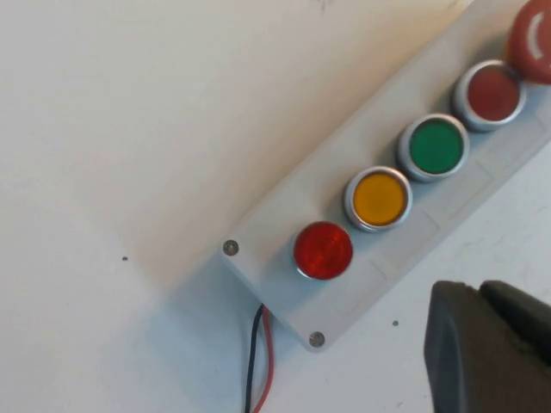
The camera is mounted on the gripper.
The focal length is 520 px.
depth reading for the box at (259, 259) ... 24 cm
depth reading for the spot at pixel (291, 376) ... 30 cm
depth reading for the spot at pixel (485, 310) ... 10 cm
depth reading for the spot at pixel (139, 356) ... 31 cm
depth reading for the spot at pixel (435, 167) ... 22 cm
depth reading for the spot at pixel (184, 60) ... 31 cm
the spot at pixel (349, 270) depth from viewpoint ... 24 cm
